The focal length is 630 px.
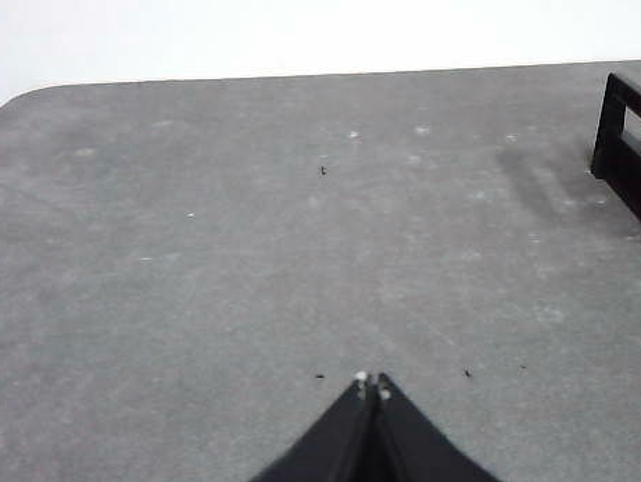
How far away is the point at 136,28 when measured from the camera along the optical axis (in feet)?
2.398

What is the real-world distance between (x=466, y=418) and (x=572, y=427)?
4.6cm

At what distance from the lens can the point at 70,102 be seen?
70.8 cm

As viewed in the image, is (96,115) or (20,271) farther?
(96,115)

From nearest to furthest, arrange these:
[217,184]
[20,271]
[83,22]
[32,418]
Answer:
[32,418] → [20,271] → [217,184] → [83,22]

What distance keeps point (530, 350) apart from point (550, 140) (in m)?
0.294

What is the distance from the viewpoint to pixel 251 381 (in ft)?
1.013

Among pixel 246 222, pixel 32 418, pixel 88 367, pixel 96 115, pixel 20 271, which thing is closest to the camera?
pixel 32 418

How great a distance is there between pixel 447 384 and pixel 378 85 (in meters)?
0.477

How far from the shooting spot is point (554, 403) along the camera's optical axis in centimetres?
28.0

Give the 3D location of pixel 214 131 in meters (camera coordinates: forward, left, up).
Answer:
(0.613, 0.100, 0.104)

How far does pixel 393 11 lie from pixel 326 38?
81 millimetres

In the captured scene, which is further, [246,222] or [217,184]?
[217,184]

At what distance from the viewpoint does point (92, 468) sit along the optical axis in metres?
0.271

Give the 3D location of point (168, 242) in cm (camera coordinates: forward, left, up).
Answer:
(43.3, 10.1, -0.1)

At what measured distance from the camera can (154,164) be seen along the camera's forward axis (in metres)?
0.549

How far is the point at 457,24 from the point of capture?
0.734m

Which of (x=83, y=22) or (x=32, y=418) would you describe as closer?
(x=32, y=418)

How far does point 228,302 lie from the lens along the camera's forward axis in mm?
368

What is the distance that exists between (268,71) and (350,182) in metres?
0.312

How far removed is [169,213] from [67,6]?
1.235 ft

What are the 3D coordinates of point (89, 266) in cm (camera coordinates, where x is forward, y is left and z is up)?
(41.2, 14.5, -1.6)

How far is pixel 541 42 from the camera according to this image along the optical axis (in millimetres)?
746
